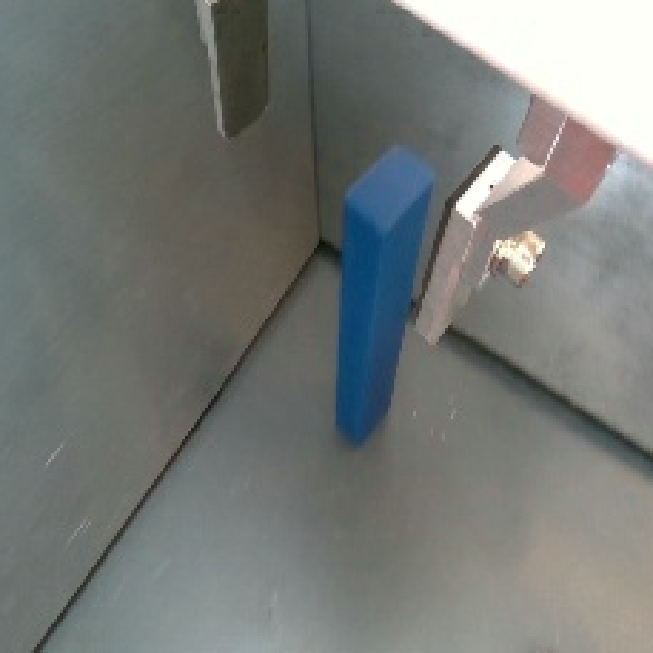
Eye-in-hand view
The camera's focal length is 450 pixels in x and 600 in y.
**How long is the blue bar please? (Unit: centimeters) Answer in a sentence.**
I make the blue bar about 14.7 cm.

